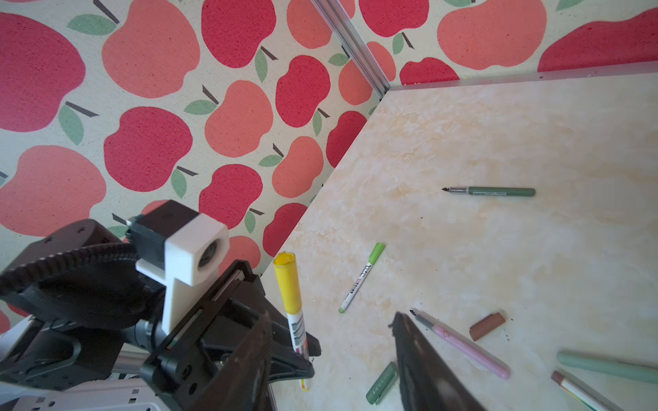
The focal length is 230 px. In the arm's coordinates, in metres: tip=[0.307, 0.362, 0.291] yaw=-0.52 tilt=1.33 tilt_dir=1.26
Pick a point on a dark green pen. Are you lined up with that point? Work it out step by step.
Dark green pen: pixel (489, 192)
Spot straight below the gripper: (498, 392)
Error right in the picture ≈ 0.091 m, ignoring height (the point only appears left of the landing spot because of the viewpoint)
Error up in the picture ≈ 0.211 m
Picture right, in the arm's axes = (cos(yaw), sin(yaw)) = (cos(-0.52), sin(-0.52)) = (0.868, -0.497)
Picture up, in the arm's axes = (-sin(yaw), cos(yaw)) = (0.497, 0.868)
Move = error right × picture right + error up × picture up = 0.091 × (0.868, -0.497) + 0.211 × (0.497, 0.868) = (0.184, 0.138) m
Target = tip + move = (0.307, 0.362) + (0.184, 0.138) = (0.491, 0.500) m
Length of the move = √(0.184² + 0.138²) = 0.230 m
Lined up (within 0.02 m)? 0.230 ≥ 0.02, so no
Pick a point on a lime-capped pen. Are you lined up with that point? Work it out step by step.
Lime-capped pen: pixel (359, 281)
Spot straight below the gripper: (498, 392)
Error right in the picture ≈ -0.156 m
Error up in the picture ≈ 0.162 m
Picture right, in the arm's axes = (cos(yaw), sin(yaw)) = (cos(-0.52), sin(-0.52)) = (0.868, -0.497)
Picture up, in the arm's axes = (-sin(yaw), cos(yaw)) = (0.497, 0.868)
Move = error right × picture right + error up × picture up = -0.156 × (0.868, -0.497) + 0.162 × (0.497, 0.868) = (-0.055, 0.218) m
Target = tip + move = (0.307, 0.362) + (-0.055, 0.218) = (0.252, 0.580) m
Length of the move = √((-0.055)² + 0.218²) = 0.225 m
Lined up (within 0.02 m)? 0.225 ≥ 0.02, so no
